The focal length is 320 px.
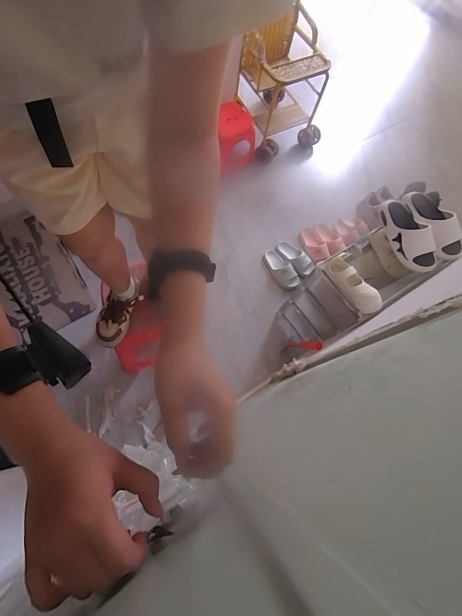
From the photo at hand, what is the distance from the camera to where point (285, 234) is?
6.077ft

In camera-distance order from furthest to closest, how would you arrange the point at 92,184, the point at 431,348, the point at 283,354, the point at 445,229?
the point at 283,354, the point at 445,229, the point at 92,184, the point at 431,348

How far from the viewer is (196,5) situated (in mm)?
199

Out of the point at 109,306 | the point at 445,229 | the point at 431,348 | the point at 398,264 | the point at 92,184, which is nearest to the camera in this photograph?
the point at 431,348

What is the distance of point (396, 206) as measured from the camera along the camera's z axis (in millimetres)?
1270

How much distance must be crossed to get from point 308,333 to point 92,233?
1.122 meters

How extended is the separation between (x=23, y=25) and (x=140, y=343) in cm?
140.1

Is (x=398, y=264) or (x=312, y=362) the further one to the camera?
(x=398, y=264)

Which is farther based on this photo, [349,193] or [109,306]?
[349,193]

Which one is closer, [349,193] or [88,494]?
[88,494]

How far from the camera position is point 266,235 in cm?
183.2

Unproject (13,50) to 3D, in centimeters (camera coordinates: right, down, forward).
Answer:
(-15.2, -18.0, 19.6)

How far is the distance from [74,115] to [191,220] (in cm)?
24.4

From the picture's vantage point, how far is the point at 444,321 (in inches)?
16.97

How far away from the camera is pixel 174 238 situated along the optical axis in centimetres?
31.5

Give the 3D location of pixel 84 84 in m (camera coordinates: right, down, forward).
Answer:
(-0.126, -0.193, 0.249)

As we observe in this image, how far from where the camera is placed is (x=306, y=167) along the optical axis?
2.184 metres

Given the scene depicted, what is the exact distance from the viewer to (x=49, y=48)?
20.2cm

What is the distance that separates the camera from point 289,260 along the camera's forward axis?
1734 mm

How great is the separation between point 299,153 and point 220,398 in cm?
221.3

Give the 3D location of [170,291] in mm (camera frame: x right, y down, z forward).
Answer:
(-58, -17, 293)

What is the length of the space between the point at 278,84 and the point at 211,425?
6.227 feet

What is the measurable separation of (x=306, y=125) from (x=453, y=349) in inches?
81.73
